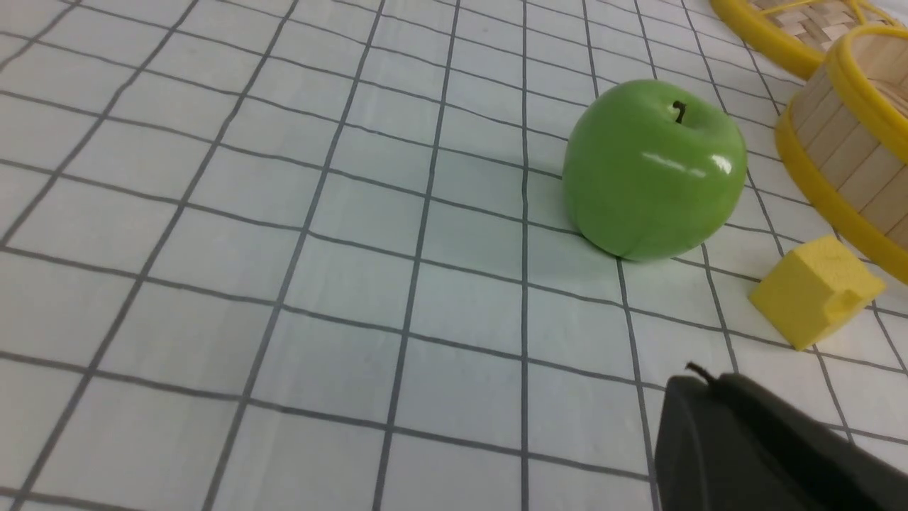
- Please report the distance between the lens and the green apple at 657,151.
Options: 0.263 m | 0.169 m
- 0.263 m
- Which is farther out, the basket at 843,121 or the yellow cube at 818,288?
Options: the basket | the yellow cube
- the basket
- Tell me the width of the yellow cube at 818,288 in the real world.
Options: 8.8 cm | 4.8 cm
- 4.8 cm
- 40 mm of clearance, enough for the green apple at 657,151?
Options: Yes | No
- No
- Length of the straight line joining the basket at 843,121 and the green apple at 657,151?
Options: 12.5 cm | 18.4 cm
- 18.4 cm
